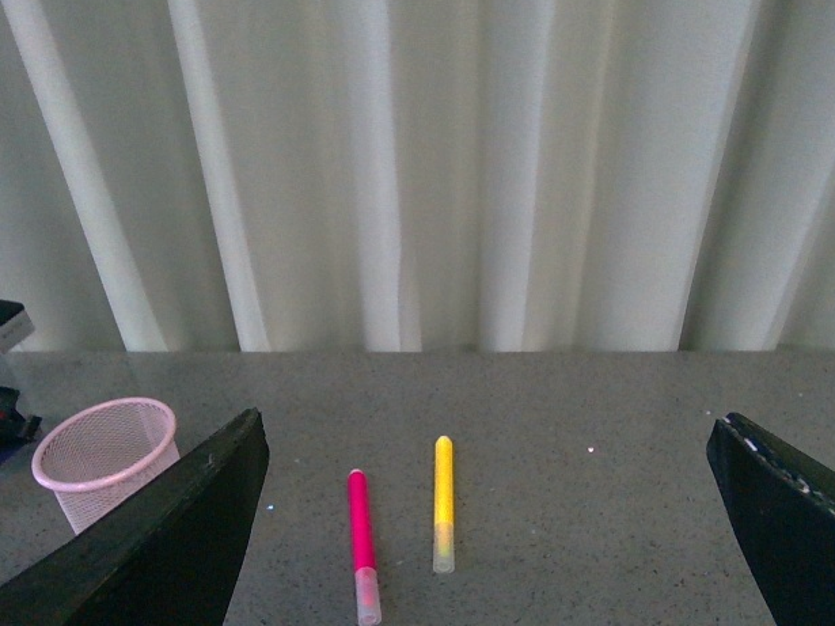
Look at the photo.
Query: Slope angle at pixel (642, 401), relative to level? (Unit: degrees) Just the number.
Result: 0
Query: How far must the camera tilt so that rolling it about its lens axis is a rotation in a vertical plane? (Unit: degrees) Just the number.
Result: 29
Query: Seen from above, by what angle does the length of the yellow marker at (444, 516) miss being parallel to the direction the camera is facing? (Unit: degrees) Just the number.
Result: 4
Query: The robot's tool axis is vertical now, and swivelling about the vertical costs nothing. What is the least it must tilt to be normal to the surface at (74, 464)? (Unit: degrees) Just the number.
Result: 72
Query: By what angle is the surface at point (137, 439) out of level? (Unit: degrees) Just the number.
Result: 72
